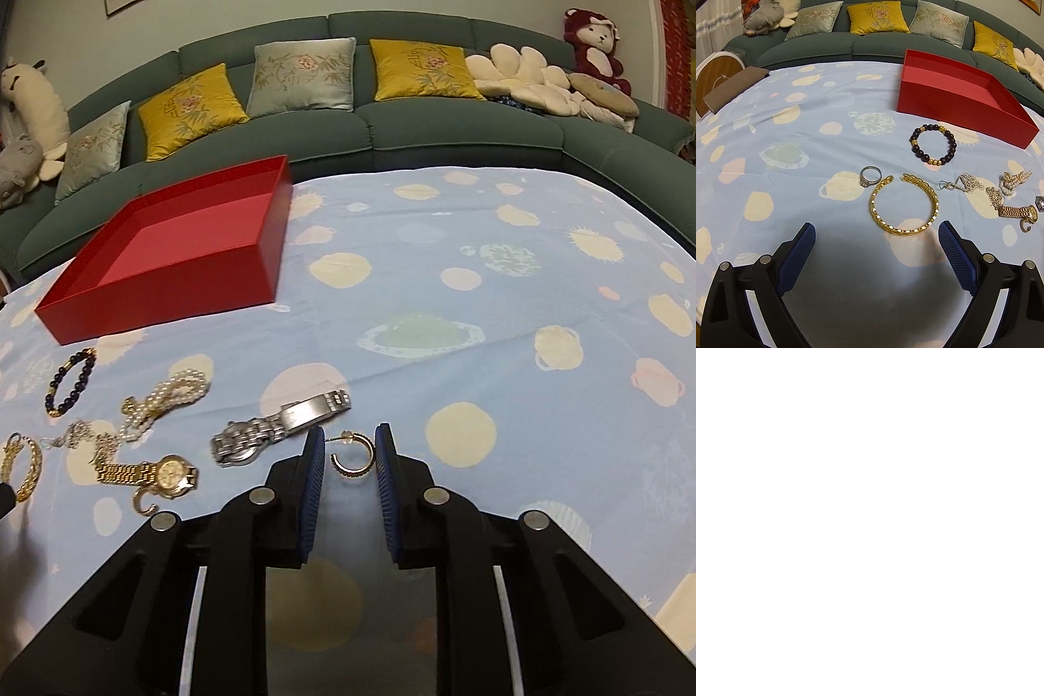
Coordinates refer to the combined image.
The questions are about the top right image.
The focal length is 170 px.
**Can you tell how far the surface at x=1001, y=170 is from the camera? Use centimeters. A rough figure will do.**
~16 centimeters

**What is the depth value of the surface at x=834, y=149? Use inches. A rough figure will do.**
~7 inches

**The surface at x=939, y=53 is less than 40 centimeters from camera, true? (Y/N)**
N

